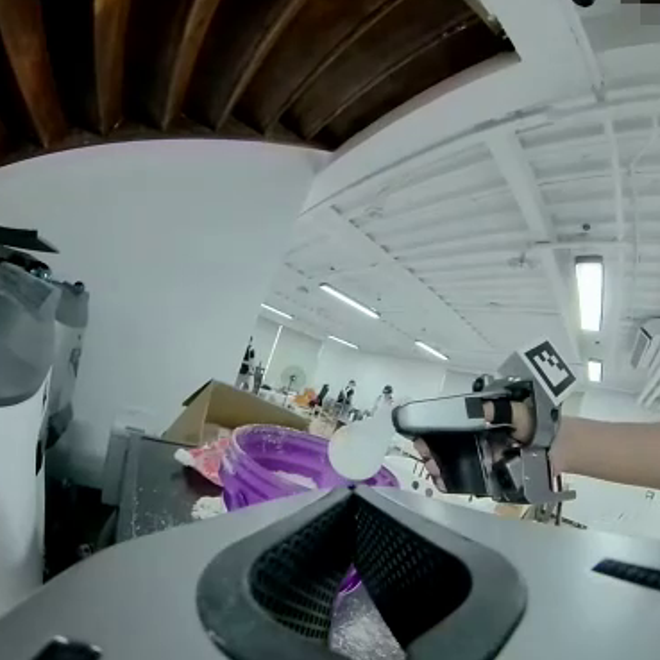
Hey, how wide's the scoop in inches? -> The real-world width of the scoop is close to 2.4 in.
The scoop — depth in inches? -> From the lens, the scoop is about 8.4 in away.
